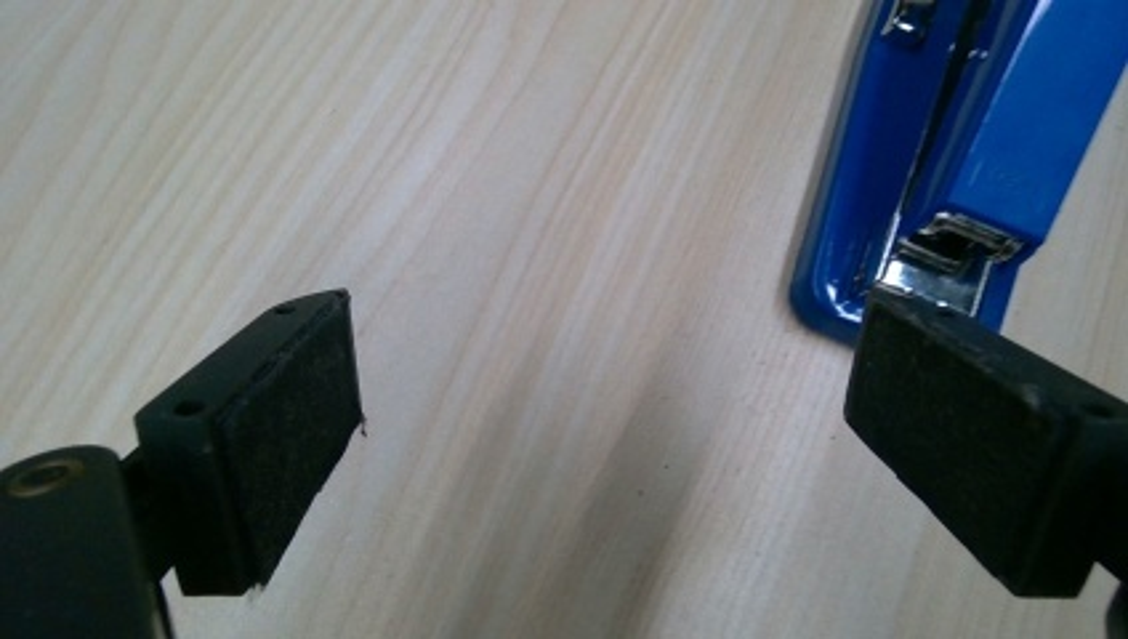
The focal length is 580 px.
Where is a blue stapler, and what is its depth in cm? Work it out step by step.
Pixel: (985, 75)
Edges: (836, 128), (1063, 193)
Apparent span = sqrt((1063 - 836)^2 + (193 - 128)^2) = 236 px
Actual span: about 5.5 cm
Distance = focal length * actual span / apparent span = 580 * 5.5 / 236 = 13.5 cm
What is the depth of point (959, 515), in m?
0.08
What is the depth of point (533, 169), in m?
0.16
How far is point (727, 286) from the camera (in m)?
0.15
